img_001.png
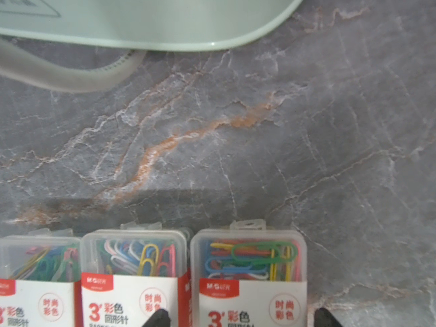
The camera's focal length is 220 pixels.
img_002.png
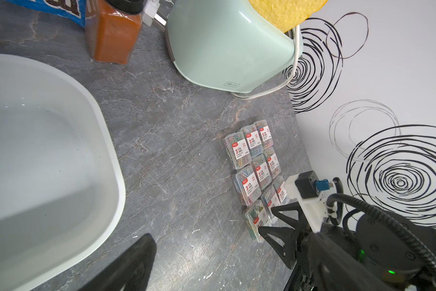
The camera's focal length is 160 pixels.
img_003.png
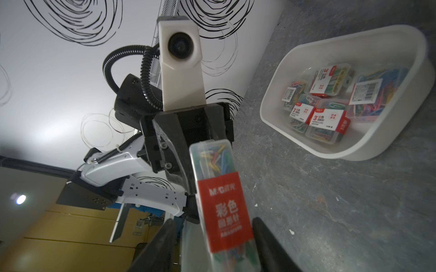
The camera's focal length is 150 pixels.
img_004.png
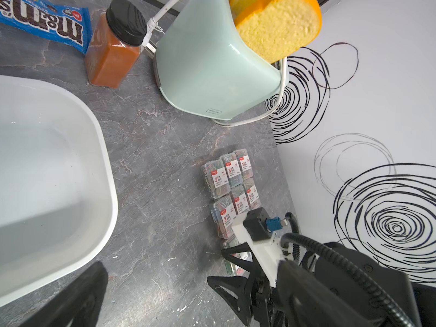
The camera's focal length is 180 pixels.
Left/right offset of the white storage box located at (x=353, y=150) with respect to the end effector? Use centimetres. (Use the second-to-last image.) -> 16.1 cm right
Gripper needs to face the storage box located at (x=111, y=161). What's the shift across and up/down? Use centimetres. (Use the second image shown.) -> 11.8 cm left, then 0.4 cm up
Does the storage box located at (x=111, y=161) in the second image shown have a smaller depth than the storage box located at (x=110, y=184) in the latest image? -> yep
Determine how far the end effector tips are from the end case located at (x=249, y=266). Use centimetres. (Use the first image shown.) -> 2.0 cm
